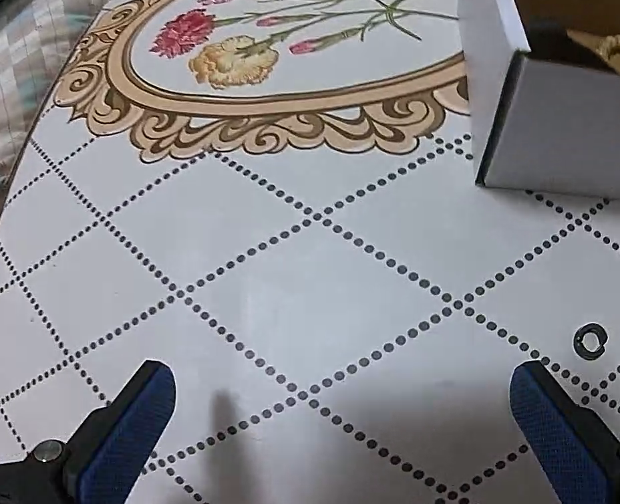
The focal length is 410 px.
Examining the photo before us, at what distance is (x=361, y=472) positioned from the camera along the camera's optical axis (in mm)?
123

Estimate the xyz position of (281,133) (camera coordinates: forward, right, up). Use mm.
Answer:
(178, -13, 53)

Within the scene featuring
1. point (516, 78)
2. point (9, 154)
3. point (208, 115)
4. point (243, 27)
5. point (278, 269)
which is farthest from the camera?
point (9, 154)

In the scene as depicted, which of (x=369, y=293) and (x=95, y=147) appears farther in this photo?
(x=95, y=147)

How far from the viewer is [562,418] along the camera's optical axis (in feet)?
0.247

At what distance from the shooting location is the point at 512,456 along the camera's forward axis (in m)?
0.114

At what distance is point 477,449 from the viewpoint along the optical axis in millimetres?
118

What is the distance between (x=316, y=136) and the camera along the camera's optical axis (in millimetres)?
174

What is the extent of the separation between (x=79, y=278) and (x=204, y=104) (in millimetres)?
104

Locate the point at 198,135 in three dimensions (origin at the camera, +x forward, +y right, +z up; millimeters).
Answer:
(188, -54, 55)

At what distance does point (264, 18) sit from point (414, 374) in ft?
0.677

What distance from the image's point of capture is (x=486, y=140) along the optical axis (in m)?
0.127

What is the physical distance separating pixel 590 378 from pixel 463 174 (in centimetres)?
9.4

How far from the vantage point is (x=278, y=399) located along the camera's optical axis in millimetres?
137

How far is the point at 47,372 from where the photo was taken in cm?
15.7

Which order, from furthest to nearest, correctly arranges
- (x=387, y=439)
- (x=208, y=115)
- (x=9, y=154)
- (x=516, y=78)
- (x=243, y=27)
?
(x=9, y=154), (x=243, y=27), (x=208, y=115), (x=387, y=439), (x=516, y=78)

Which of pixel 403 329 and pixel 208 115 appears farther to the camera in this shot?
pixel 208 115

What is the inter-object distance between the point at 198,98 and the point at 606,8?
22.9 cm

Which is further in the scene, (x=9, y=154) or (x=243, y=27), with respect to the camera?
(x=9, y=154)

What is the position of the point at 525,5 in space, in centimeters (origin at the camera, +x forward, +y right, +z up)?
(17.0, 11.3, 13.3)

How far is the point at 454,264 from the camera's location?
143 mm

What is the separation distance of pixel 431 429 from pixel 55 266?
181 millimetres

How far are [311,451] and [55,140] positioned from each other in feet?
0.729
